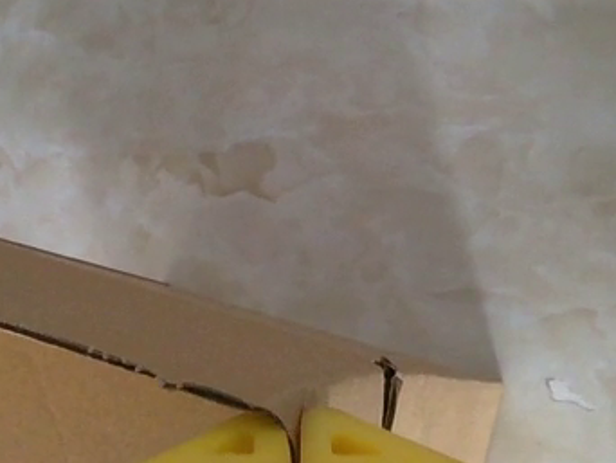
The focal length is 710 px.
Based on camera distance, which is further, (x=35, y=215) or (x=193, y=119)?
(x=35, y=215)

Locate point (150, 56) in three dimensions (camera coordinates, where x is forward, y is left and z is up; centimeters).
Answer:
(34.7, 7.9, 8.7)

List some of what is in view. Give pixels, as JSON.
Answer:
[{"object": "paper box", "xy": [36, 352]}]

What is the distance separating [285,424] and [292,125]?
0.772 ft

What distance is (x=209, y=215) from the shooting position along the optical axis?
1.048 feet

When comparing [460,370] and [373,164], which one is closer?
[460,370]

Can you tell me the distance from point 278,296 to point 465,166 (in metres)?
0.094

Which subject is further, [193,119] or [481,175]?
[193,119]

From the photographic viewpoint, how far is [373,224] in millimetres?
291

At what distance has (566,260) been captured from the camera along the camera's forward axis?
0.261 metres

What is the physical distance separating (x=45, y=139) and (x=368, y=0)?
0.594 feet

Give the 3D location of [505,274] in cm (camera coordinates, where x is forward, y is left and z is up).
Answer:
(26.8, -7.3, -1.6)

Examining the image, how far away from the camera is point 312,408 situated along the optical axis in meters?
0.092

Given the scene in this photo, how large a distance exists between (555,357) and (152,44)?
0.234 m

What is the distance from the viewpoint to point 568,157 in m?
0.266

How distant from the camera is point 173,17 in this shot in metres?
0.345

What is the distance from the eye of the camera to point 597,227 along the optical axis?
0.259 meters

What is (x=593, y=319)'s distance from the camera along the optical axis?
255mm
